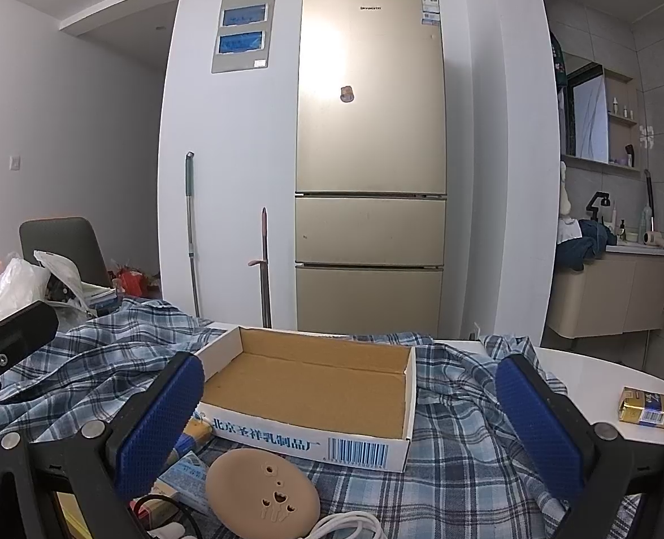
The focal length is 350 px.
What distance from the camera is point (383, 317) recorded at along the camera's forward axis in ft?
4.058

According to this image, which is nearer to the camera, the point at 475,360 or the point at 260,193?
the point at 475,360

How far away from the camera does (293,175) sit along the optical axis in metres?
1.682

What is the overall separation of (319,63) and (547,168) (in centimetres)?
95.6

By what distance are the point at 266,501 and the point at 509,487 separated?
0.192m

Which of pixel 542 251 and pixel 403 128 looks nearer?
pixel 403 128

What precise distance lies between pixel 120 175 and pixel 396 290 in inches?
120.23

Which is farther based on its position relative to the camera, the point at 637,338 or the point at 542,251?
the point at 637,338

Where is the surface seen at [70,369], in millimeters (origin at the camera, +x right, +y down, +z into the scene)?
(-322, 126, 326)

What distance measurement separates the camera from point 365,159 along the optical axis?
1.135 meters

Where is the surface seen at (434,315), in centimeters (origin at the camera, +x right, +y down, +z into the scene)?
(37.1, 16.9, 121.4)

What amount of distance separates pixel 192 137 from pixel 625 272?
225.0 cm

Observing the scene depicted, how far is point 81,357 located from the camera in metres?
0.346

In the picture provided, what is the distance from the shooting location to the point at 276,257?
177.3 cm

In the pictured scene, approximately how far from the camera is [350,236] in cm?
119.6

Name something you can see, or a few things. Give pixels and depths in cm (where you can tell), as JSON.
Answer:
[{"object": "blue plaid shirt", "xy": [460, 465], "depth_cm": 25.4}, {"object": "small gold packet", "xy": [649, 404]}, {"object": "white table", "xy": [597, 374], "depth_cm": 37.4}, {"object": "fridge", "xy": [369, 160], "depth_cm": 113.5}, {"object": "shallow cardboard box", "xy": [315, 393], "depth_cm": 38.3}]

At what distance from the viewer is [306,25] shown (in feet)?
3.453

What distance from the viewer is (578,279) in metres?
1.170
